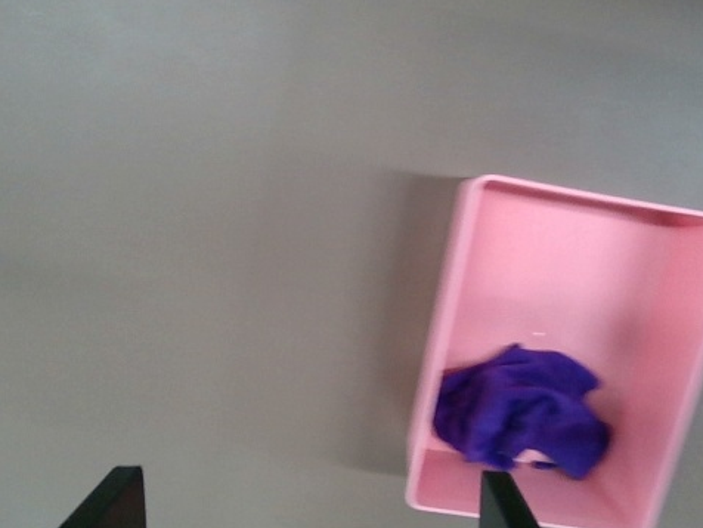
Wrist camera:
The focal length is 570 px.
Q1. Any cloth in view? (Y/N)
A1. Y

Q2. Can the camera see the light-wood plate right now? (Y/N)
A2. N

